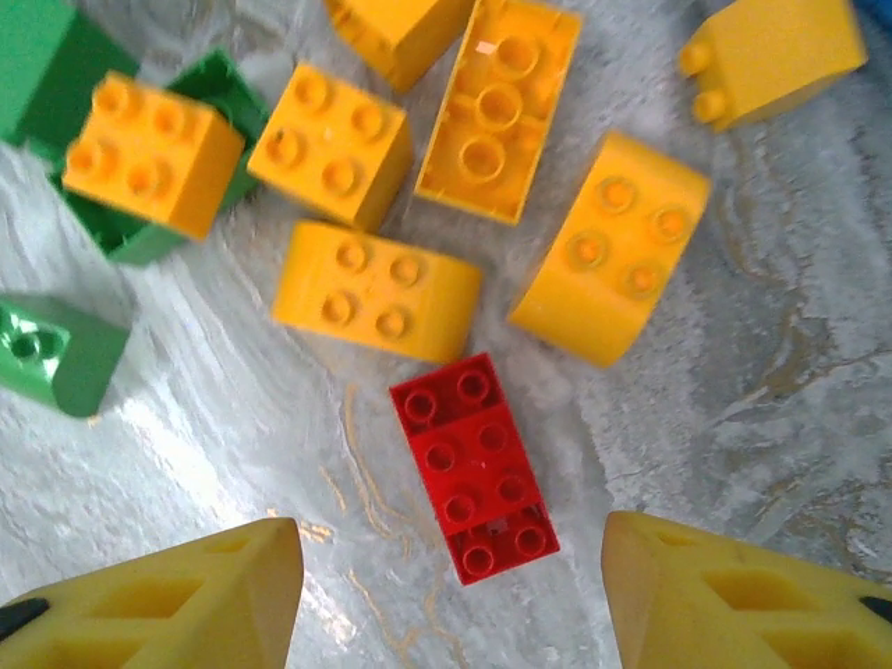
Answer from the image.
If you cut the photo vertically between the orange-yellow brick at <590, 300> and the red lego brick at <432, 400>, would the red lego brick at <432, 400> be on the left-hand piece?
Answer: yes
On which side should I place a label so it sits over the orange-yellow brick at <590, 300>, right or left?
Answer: right
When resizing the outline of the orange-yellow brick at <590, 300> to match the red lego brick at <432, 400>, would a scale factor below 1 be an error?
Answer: no
